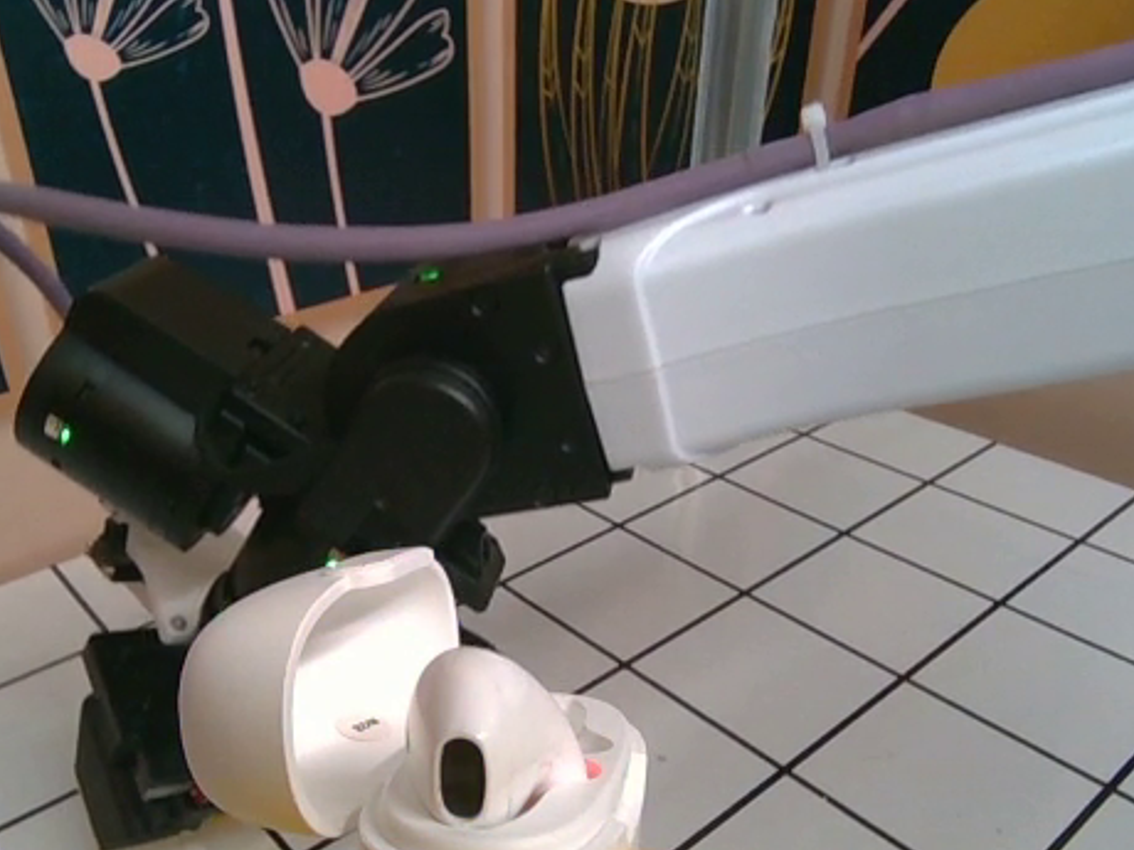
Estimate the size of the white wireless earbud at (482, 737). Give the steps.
Physical size ~ 1.4 cm
Opposite edges: (438, 659), (523, 809)
Apparent size = sqrt((523 - 438)**2 + (809 - 659)**2) = 172 px
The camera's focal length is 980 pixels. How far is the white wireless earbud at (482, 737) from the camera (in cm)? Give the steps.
Depth = focal length * physical size / apparent size = 980 * 1.4 / 172 = 8.0 cm
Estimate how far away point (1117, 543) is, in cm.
59.4
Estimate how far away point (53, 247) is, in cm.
54.3
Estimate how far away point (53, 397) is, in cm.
26.7
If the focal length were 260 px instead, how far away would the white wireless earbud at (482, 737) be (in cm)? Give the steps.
Depth = focal length * physical size / apparent size = 260 * 1.4 / 172 = 2.1 cm
